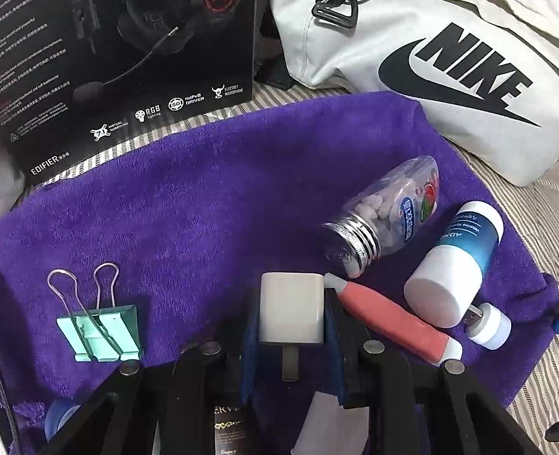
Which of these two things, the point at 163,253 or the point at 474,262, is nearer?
the point at 474,262

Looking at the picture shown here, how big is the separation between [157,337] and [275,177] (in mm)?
113

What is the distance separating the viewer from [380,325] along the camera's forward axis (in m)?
0.117

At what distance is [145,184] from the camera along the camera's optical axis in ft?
0.451

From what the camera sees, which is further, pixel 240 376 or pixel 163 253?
pixel 163 253

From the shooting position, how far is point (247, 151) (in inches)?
6.10

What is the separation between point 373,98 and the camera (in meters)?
0.168

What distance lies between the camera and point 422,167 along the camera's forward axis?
13.2cm

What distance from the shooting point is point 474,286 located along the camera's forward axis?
10.3cm

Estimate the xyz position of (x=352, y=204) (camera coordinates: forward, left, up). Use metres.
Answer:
(0.128, -0.036, 0.011)

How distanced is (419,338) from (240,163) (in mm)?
138

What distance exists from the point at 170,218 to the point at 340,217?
9.3 cm

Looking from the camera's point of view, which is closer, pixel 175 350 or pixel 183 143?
pixel 175 350

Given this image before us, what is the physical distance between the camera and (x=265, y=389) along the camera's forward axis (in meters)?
0.108

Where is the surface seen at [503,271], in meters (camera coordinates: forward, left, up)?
(0.132, -0.148, -0.029)

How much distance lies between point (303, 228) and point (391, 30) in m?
0.155

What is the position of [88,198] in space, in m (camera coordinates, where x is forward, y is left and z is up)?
(0.124, 0.108, 0.016)

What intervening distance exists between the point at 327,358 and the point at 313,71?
8.05 inches

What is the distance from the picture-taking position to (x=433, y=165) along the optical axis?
0.442 ft

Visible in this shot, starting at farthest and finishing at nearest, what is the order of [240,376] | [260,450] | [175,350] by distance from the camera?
[175,350]
[260,450]
[240,376]

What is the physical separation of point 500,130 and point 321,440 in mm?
241

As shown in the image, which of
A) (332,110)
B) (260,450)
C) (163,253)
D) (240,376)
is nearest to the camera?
(240,376)

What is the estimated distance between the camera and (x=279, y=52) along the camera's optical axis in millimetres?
225
